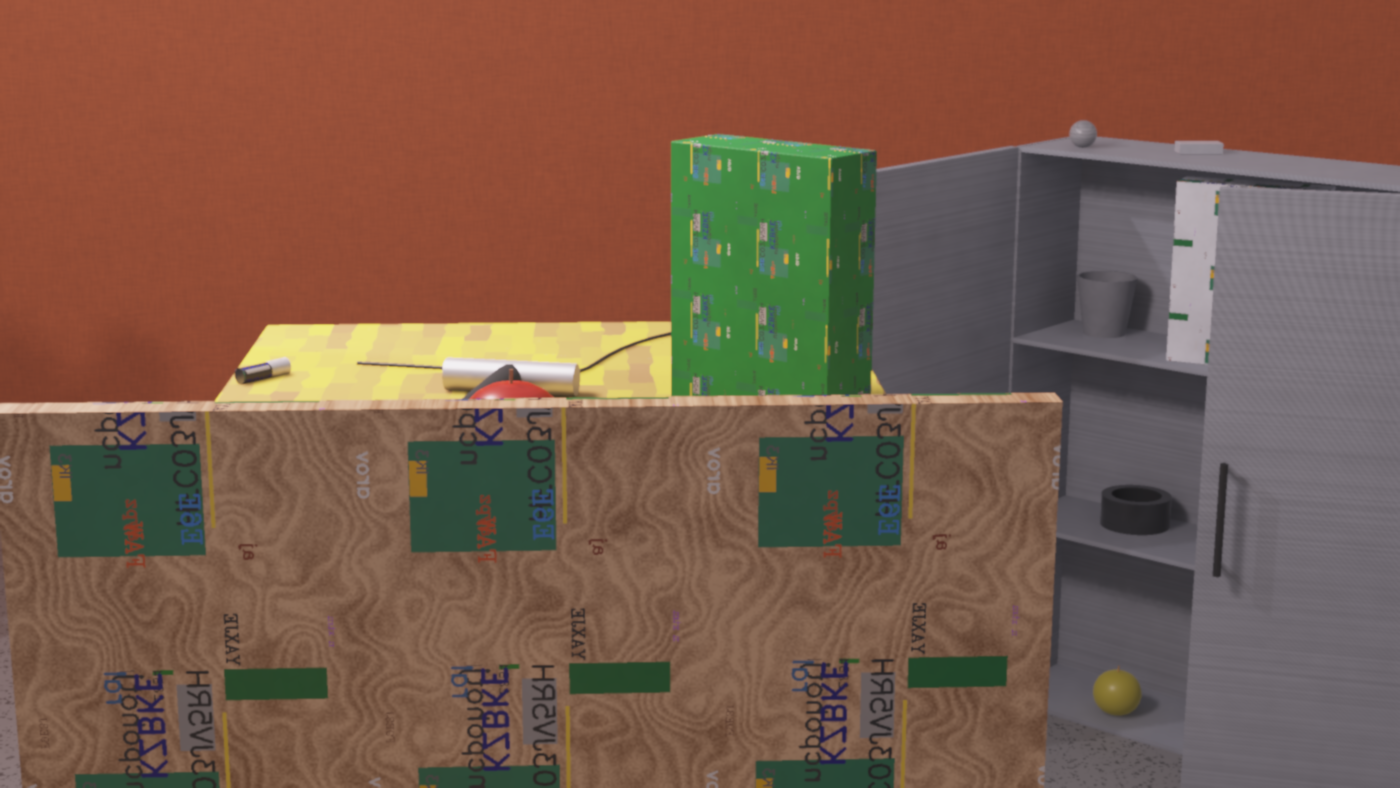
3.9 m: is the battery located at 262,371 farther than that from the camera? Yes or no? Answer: no
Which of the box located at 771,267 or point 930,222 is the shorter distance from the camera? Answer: the box located at 771,267
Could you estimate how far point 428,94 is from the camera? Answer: approximately 4.36 m
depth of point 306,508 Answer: approximately 1.10 m
